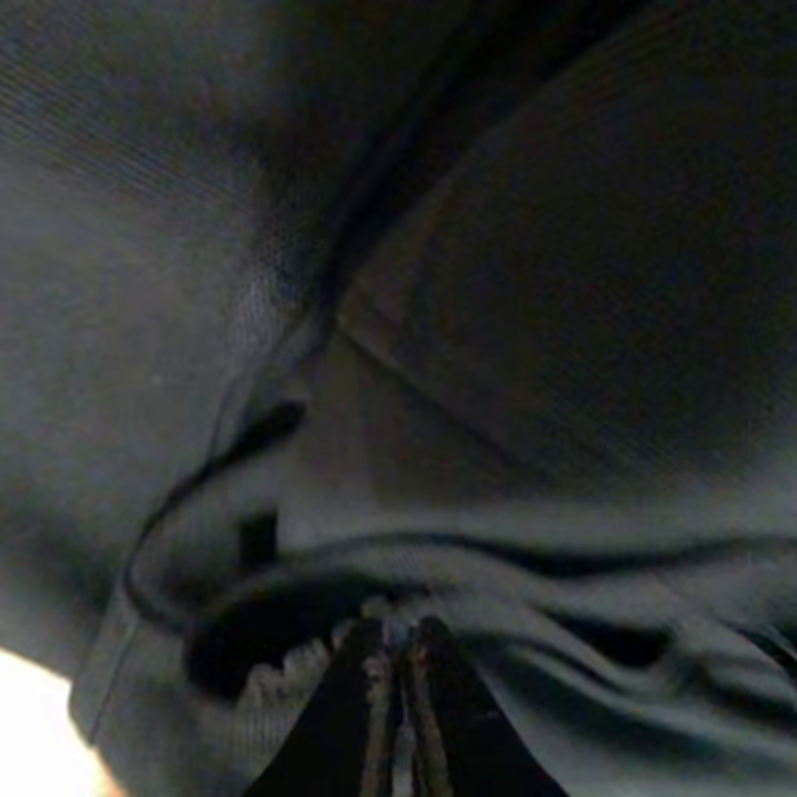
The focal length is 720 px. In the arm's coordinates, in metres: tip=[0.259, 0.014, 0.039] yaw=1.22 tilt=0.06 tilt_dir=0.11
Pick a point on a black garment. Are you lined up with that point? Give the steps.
Black garment: pixel (288, 306)
Going straight down, the gripper lands at: (387, 468)
Gap right in the image ≈ -0.017 m
Gap up in the image ≈ 0.030 m
Image right, in the arm's axes = (cos(yaw), sin(yaw)) = (cos(1.22), sin(1.22)) = (0.344, 0.939)
Image up, in the arm's axes = (-sin(yaw), cos(yaw)) = (-0.939, 0.344)
Move = gap right × image right + gap up × image up = -0.017 × (0.344, 0.939) + 0.030 × (-0.939, 0.344) = (-0.034, -0.006) m
Goal = tip + move = (0.259, 0.014) + (-0.034, -0.006) = (0.225, 0.008) m
Distance to move = √((-0.034)² + (-0.006)²) = 0.035 m
Lined up (within 0.02 m)? 0.035 ≥ 0.02, so no
